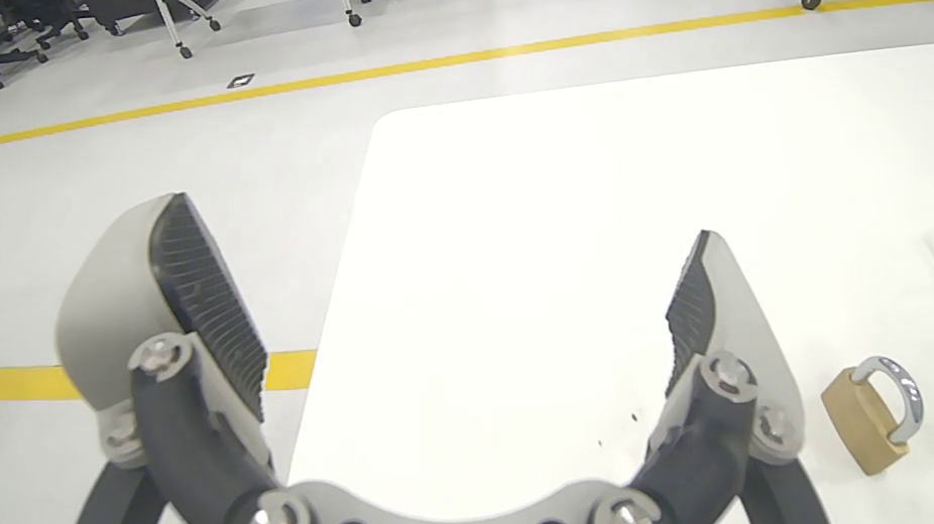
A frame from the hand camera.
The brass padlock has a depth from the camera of 9.0 in.
